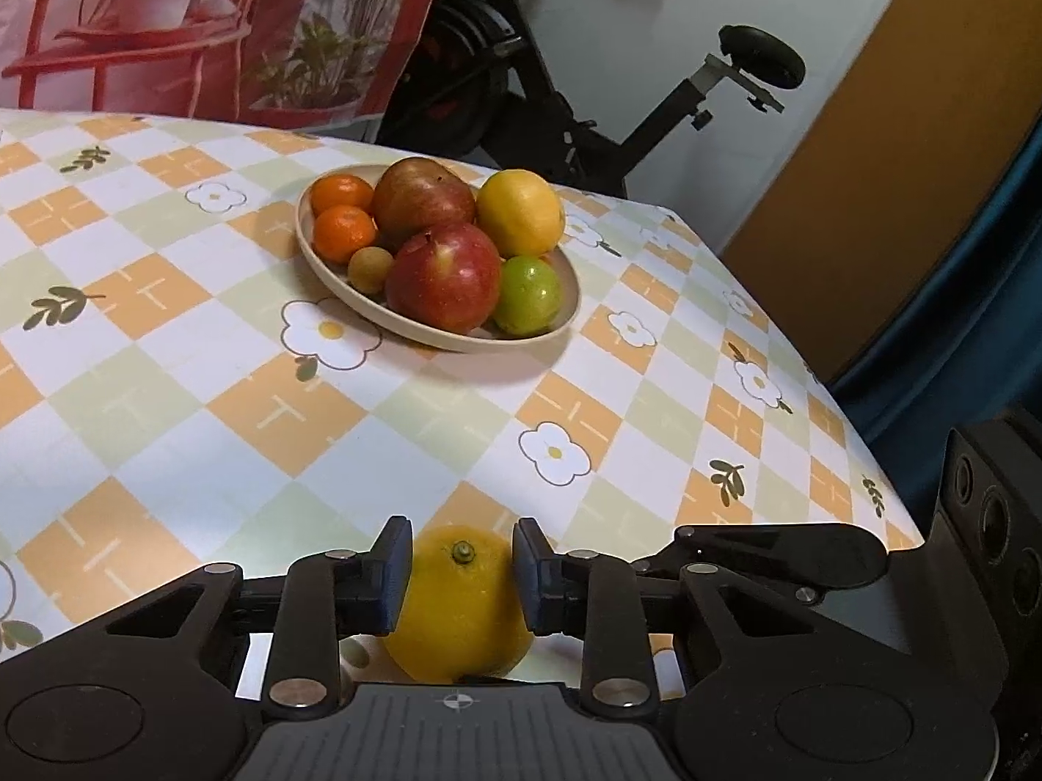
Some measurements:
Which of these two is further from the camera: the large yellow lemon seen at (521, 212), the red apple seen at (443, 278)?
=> The large yellow lemon.
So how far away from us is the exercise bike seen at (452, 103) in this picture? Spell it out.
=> One hundred twenty-six centimetres.
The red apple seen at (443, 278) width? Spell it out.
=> Six centimetres.
